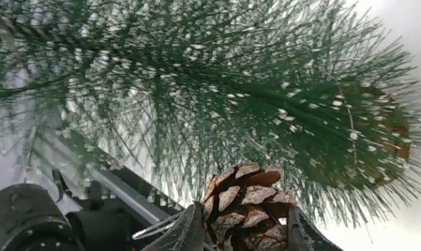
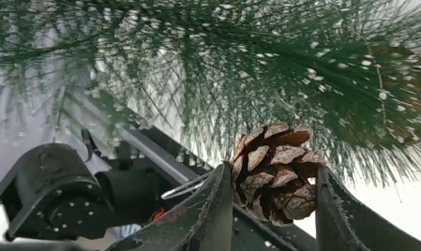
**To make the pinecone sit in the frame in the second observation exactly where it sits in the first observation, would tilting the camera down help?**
no

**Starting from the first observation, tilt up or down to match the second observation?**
down

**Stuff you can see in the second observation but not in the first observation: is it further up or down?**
down

